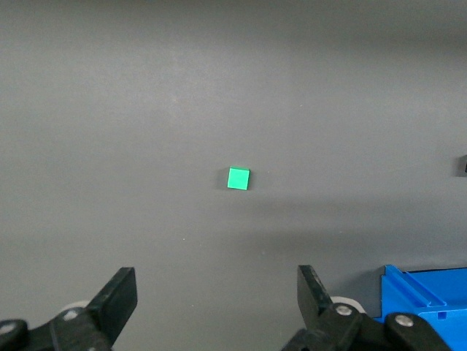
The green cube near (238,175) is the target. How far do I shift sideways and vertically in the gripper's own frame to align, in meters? It's 0.016 m right and 0.036 m up.
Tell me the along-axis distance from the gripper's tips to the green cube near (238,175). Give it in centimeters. 36.2 cm or so.
